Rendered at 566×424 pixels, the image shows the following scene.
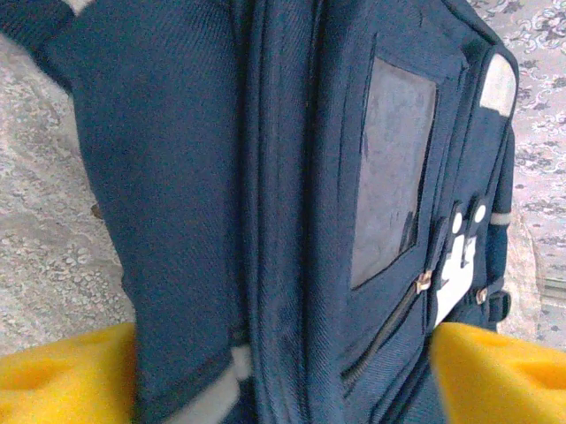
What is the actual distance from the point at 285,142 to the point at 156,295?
1.84 inches

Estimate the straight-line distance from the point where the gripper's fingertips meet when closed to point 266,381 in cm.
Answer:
1.2

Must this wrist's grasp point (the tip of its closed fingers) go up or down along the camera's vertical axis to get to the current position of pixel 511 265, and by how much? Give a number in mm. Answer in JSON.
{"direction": "down", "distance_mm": 42}

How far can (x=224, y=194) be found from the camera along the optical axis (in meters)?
0.08

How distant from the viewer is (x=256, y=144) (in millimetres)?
83

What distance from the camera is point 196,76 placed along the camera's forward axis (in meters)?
0.07

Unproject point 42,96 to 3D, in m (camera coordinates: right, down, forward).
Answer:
(-0.087, -0.041, 0.122)

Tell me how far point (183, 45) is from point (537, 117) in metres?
0.40

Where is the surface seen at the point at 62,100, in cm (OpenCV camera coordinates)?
(-8.3, -4.1, 12.6)

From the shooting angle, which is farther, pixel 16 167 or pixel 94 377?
pixel 16 167

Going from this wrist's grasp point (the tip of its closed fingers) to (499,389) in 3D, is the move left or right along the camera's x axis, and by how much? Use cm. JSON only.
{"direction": "right", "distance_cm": 3.9}

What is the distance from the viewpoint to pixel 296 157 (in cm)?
9.2

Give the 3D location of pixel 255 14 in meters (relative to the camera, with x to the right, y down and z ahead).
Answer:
(-0.007, -0.046, 0.080)

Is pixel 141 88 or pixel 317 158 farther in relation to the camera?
pixel 317 158

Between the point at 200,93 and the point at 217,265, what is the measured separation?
0.126 ft

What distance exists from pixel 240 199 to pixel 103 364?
4.6 centimetres

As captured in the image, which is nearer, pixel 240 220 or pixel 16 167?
pixel 240 220

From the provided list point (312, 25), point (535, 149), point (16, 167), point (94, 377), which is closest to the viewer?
point (94, 377)

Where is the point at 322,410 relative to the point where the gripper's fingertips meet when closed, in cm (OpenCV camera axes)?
(0.9, 2.2, 0.7)

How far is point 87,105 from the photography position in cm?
7.5

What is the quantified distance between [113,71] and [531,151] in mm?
452

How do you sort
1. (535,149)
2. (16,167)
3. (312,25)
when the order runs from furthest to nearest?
(535,149) > (16,167) > (312,25)

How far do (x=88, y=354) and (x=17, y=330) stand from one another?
7.4 cm

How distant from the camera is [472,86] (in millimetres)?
193

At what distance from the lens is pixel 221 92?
0.258ft

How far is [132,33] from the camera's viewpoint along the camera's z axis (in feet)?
0.23

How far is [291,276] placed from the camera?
3.63 inches
